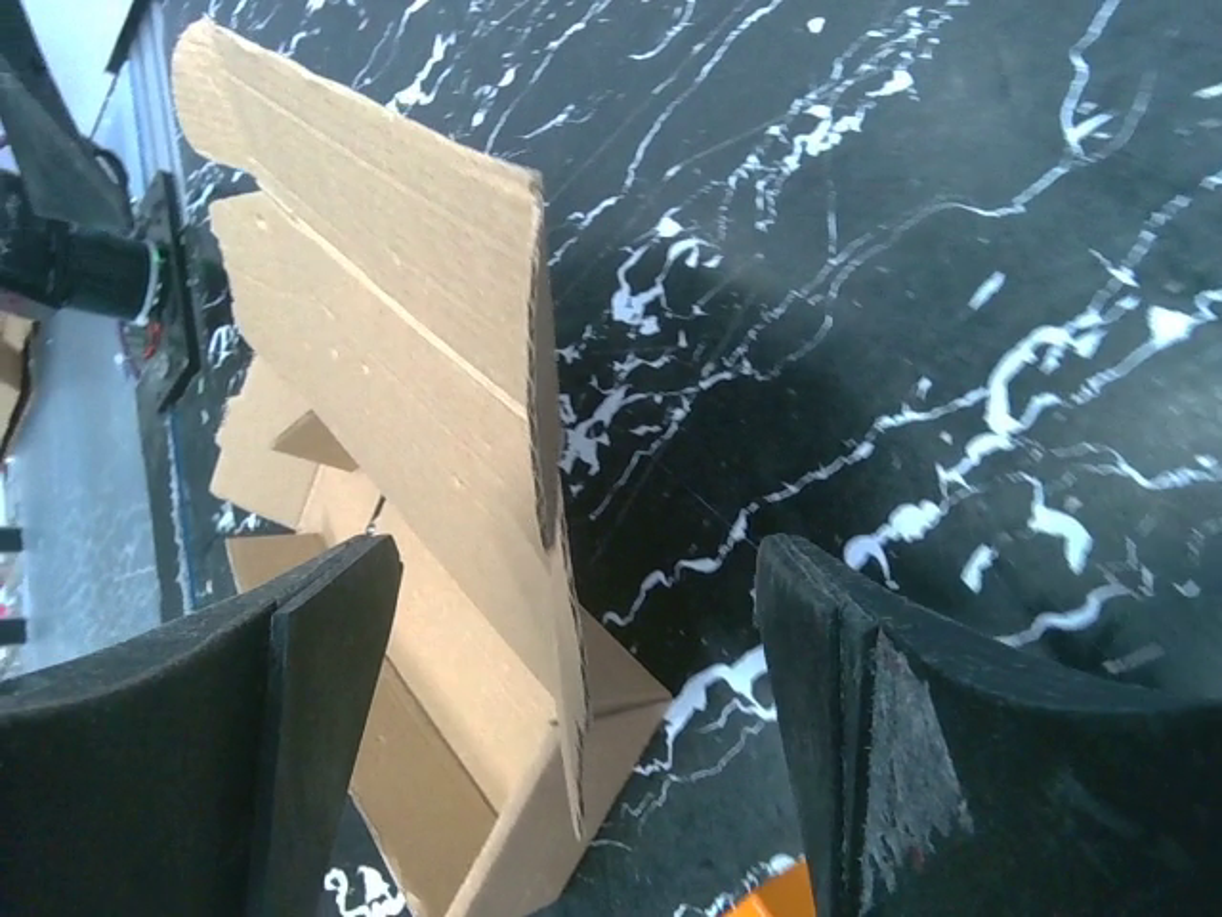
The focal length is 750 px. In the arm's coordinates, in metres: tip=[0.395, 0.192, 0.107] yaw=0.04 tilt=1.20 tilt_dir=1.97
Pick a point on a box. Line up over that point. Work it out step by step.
Box: at (396, 409)
Spot straight below the gripper: (571, 550)
Offset right in the image ≈ -0.076 m
Offset up in the image ≈ 0.043 m
Image right, in the arm's axes = (cos(yaw), sin(yaw)) = (cos(0.04), sin(0.04)) = (0.999, 0.040)
Image up, in the arm's axes = (-sin(yaw), cos(yaw)) = (-0.040, 0.999)
Move = offset right * image right + offset up * image up = -0.076 * (0.999, 0.040) + 0.043 * (-0.040, 0.999) = (-0.078, 0.040) m
New position = tip + move = (0.395, 0.192) + (-0.078, 0.040) = (0.317, 0.232) m
Length of the move = sqrt((-0.078)^2 + 0.040^2) = 0.088 m
Already lined up (within 0.02 m)? 0.088 >= 0.02, so no
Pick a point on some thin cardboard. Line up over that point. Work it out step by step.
Thin cardboard: at (388, 266)
Spot straight below the gripper: (571, 550)
Offset right in the image ≈ -0.041 m
Offset up in the image ≈ 0.067 m
Image right, in the arm's axes = (cos(yaw), sin(yaw)) = (cos(0.04), sin(0.04)) = (0.999, 0.040)
Image up, in the arm's axes = (-sin(yaw), cos(yaw)) = (-0.040, 0.999)
Move = offset right * image right + offset up * image up = -0.041 * (0.999, 0.040) + 0.067 * (-0.040, 0.999) = (-0.044, 0.065) m
New position = tip + move = (0.395, 0.192) + (-0.044, 0.065) = (0.351, 0.257) m
Length of the move = sqrt((-0.044)^2 + 0.065^2) = 0.078 m
Already lined up (within 0.02 m)? 0.078 >= 0.02, so no
